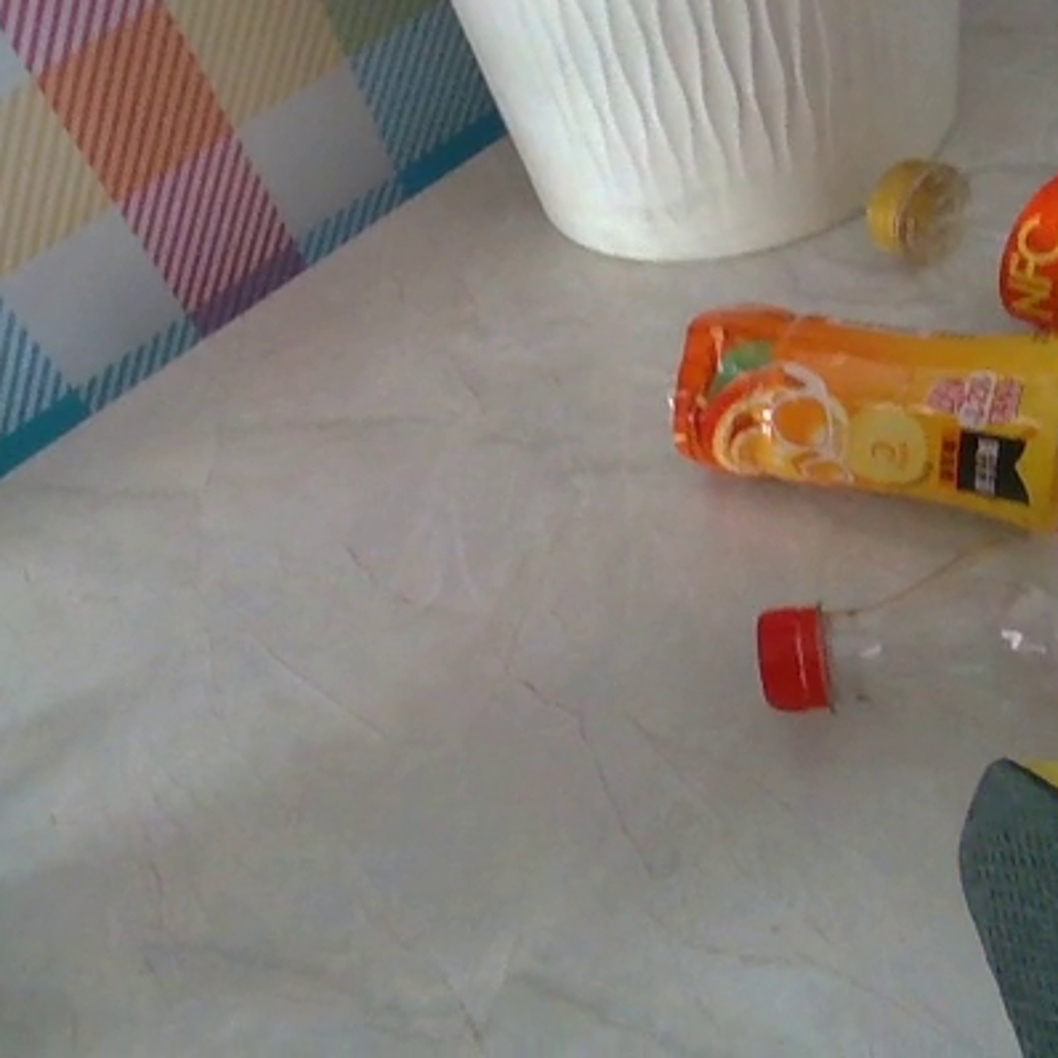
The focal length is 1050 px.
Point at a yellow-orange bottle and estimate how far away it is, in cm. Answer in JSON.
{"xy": [1032, 426], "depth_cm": 30.4}
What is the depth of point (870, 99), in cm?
44.7
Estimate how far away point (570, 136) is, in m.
0.485
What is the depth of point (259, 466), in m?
0.519
